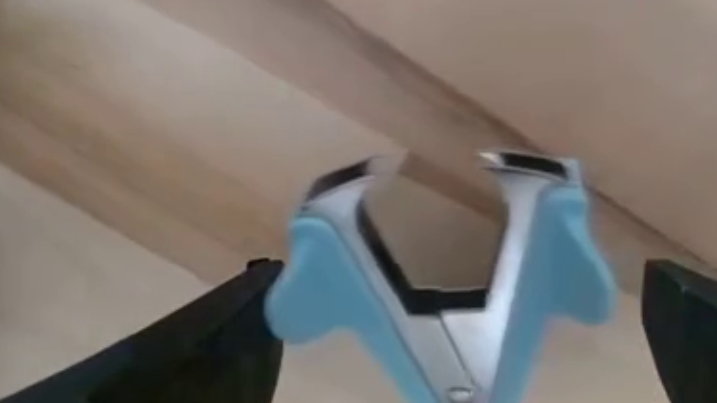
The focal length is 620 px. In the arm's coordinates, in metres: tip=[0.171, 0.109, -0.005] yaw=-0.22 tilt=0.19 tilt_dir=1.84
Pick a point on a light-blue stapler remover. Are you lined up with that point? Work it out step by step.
Light-blue stapler remover: at (463, 348)
Where the gripper would land: (471, 293)
Offset right in the picture ≈ -0.001 m
Offset up in the picture ≈ -0.006 m
Picture right, in the arm's axes = (cos(yaw), sin(yaw)) = (cos(-0.22), sin(-0.22)) = (0.976, -0.218)
Picture up, in the arm's axes = (-sin(yaw), cos(yaw)) = (0.218, 0.976)
Move = offset right * picture right + offset up * picture up = -0.001 * (0.976, -0.218) + (-0.006) * (0.218, 0.976) = (-0.002, -0.006) m
New position = tip + move = (0.171, 0.109) + (-0.002, -0.006) = (0.169, 0.103) m
Distance to move = sqrt((-0.002)^2 + (-0.006)^2) = 0.006 m
Lined up (within 0.02 m)? 0.006 < 0.02, so yes
